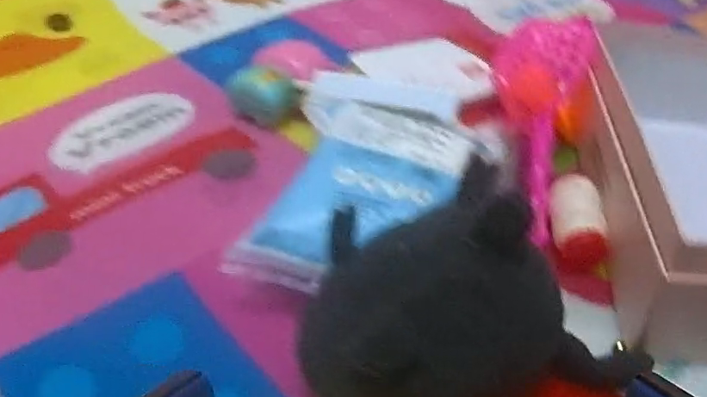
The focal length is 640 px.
Prompt: With the black plush toy as the reference, is the small spool down or up on screen?
Response: up

Prompt: The black plush toy is where the small spool has to end up. Which way does it move, left or right?
Response: left

Prompt: Determine if the small spool sits right or left of the blue packet in the picture.
Response: right

Prompt: In this wrist-camera image, is the black plush toy closer to the camera than the small spool or farther from it?
Response: closer

Prompt: Ignoring horizontal offset, is the black plush toy down or up from the blue packet in the frame?
Response: down

Prompt: if the fingers only open to 1 cm, is the small spool too wide for them? True or false?
Response: true

